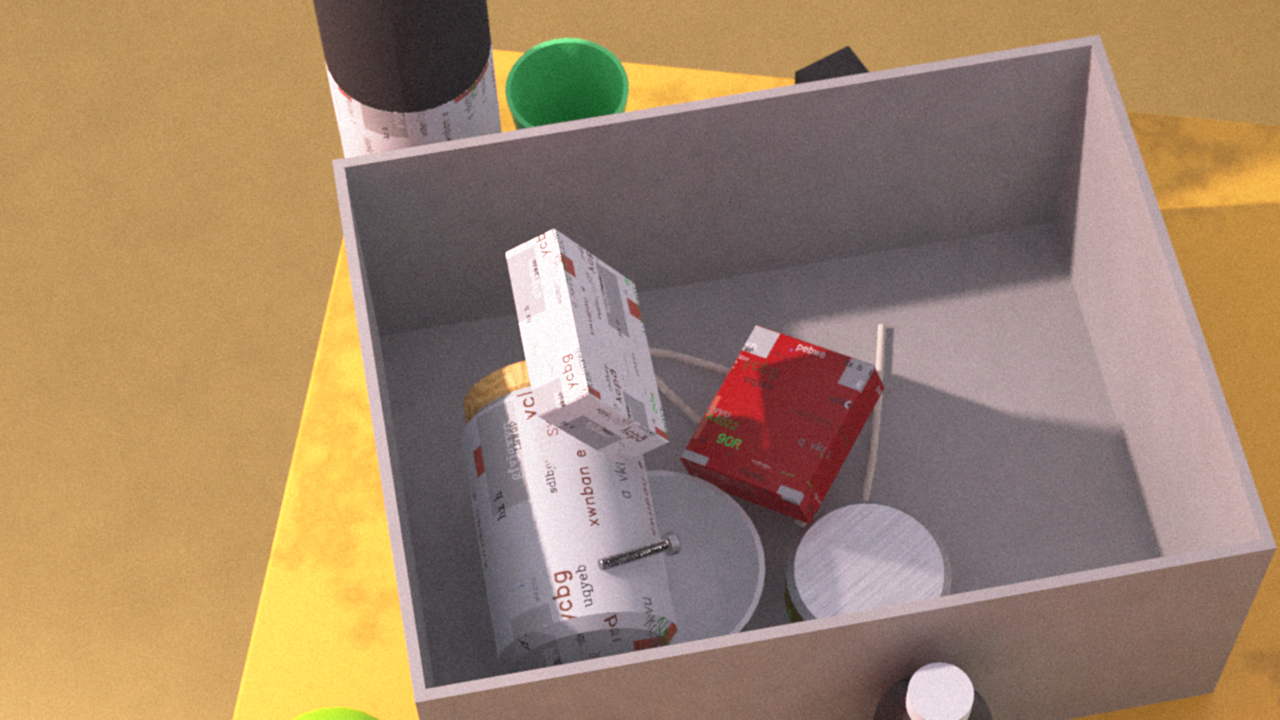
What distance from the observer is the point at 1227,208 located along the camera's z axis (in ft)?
4.873

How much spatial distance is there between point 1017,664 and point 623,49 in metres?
1.182

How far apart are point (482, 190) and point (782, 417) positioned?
196mm

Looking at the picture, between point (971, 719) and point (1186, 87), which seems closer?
point (971, 719)

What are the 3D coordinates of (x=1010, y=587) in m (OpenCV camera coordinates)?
(0.169, 0.104, 1.181)

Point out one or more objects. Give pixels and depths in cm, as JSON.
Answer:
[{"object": "can", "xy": [863, 561], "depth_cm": 133.0}]

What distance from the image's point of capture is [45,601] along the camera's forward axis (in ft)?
6.794

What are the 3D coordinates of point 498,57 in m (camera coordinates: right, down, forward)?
(-0.085, -0.181, 1.550)

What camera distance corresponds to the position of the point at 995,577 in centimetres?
136.8

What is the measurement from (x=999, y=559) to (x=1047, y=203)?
21.6 cm

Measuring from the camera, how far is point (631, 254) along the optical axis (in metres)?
1.425

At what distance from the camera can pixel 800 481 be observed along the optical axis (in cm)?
132.8

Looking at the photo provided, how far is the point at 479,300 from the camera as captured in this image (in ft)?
4.714

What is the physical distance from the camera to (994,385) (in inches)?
56.15

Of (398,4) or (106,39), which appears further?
(106,39)

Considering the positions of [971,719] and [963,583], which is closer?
[971,719]

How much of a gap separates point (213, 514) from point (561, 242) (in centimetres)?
92.9

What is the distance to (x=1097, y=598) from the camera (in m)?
1.201
